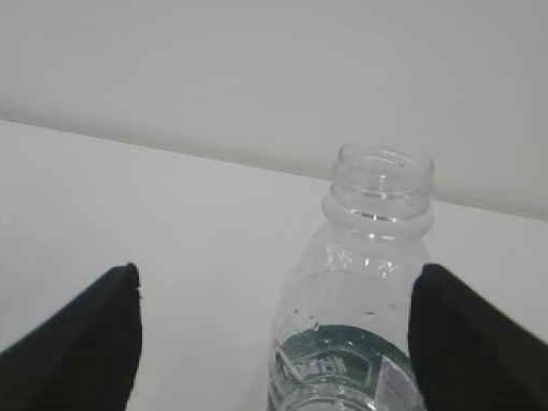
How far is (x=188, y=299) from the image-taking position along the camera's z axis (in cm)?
34.7

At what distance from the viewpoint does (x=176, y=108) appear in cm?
50.1

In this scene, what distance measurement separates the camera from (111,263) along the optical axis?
0.373 metres

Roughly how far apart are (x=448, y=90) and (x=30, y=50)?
1.282ft

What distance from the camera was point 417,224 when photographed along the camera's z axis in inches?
16.97

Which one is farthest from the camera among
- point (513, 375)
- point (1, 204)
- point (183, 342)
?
point (1, 204)

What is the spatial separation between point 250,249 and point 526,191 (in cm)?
24.8

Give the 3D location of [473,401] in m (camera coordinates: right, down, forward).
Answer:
(0.033, 0.033, 0.090)

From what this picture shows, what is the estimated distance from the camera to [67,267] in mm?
367

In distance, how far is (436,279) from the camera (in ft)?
0.355

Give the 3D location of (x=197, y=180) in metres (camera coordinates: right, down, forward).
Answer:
(-0.069, -0.022, 0.470)

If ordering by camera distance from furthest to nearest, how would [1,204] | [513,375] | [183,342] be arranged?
[1,204]
[183,342]
[513,375]

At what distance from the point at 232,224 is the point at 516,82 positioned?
248 millimetres

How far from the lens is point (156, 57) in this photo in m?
0.474

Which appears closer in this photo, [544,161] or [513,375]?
[513,375]

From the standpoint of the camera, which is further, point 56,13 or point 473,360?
point 56,13

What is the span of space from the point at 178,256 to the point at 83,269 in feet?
0.211

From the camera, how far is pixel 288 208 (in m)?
0.441

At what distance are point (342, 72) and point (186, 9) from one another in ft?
0.470

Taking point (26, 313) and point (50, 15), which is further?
point (50, 15)

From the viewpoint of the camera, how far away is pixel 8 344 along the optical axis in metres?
0.310

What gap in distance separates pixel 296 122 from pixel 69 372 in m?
0.407

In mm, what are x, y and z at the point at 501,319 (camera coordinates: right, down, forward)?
(40, 20, 93)
